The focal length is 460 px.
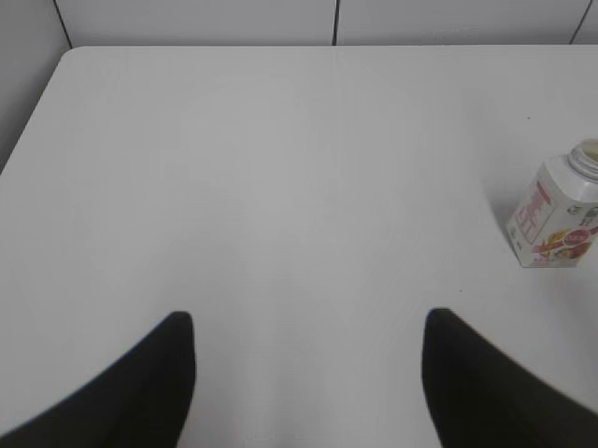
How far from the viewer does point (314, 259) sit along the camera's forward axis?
1.427ft

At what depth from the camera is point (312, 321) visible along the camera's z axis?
0.39 meters

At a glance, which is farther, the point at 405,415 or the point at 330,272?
the point at 330,272

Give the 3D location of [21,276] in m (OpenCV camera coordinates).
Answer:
(-0.250, 0.061, 0.418)

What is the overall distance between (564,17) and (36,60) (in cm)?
76.9

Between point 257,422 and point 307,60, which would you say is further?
point 307,60

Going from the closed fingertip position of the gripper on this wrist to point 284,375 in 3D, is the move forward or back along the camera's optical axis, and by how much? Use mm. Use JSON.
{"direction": "forward", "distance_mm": 238}

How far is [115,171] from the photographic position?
51.5 cm

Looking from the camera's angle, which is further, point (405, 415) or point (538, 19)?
point (538, 19)

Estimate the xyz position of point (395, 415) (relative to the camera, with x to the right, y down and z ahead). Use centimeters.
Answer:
(7.1, 15.2, 33.9)

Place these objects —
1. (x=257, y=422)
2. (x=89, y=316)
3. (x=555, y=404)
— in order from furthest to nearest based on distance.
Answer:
(x=89, y=316)
(x=257, y=422)
(x=555, y=404)

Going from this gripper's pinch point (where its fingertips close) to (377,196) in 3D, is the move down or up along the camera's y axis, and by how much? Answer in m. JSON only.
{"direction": "up", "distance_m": 0.045}

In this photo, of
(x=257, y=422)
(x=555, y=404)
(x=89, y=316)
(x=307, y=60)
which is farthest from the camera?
(x=307, y=60)

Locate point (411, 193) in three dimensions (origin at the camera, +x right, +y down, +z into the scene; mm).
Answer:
(121, -16, 495)

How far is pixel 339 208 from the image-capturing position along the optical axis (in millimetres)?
480

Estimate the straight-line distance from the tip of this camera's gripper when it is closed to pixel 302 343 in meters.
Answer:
0.27

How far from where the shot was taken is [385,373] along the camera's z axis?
0.36 m

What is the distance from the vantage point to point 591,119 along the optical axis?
58.8 centimetres

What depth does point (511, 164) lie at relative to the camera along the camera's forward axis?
0.53 meters

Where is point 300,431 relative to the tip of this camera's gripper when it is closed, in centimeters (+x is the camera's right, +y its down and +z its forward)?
(-0.1, 12.8, 21.1)

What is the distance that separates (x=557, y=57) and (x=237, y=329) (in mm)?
627

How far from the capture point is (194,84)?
638 mm

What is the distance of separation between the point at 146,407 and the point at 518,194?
19.26 inches

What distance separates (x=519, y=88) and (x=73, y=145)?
583 mm

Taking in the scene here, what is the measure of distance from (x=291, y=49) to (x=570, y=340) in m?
0.54

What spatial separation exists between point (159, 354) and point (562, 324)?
393mm

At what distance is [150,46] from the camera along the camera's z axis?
2.366ft
